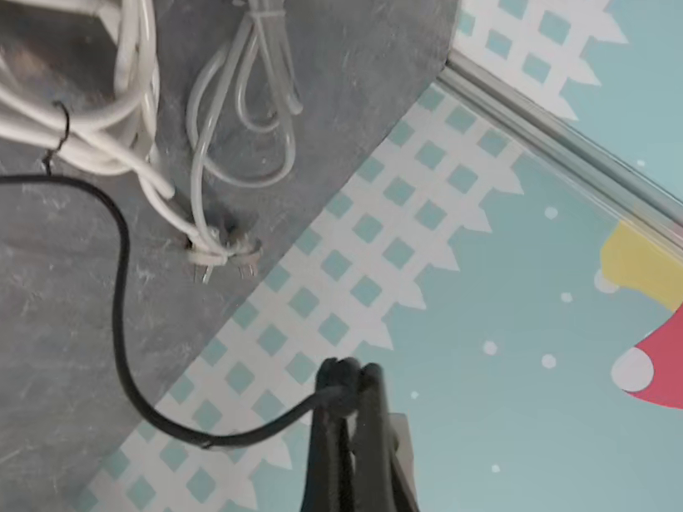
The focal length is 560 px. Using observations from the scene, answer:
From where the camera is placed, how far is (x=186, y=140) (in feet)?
1.22

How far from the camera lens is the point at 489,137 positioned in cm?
78.1

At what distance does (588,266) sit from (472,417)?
219 mm

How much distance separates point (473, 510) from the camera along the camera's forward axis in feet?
2.03

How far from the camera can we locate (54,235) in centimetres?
31.1

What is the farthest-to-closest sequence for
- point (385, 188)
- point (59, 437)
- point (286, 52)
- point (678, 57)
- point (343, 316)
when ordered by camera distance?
point (385, 188) → point (343, 316) → point (678, 57) → point (59, 437) → point (286, 52)

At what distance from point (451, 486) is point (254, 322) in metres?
0.30

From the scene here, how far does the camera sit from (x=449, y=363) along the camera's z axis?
0.68 m

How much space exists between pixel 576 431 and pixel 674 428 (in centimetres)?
9.8

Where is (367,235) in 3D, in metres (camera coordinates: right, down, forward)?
(0.027, -0.020, 0.738)

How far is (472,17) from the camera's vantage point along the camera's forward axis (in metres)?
0.73

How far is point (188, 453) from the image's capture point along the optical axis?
644 millimetres

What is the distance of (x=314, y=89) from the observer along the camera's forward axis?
485 mm

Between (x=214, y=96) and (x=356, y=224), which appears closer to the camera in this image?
(x=214, y=96)

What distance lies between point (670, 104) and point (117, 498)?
0.72 m

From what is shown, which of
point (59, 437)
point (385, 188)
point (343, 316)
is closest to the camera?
point (59, 437)

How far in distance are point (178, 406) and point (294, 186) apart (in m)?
0.30

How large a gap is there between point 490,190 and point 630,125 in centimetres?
15.3

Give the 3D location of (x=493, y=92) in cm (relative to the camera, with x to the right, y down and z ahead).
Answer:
(18.1, -18.4, 76.8)

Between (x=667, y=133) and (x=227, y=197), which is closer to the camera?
(x=227, y=197)

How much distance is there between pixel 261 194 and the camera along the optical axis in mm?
515

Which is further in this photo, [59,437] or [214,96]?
[59,437]

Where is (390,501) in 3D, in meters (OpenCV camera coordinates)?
(0.013, 0.064, 0.152)
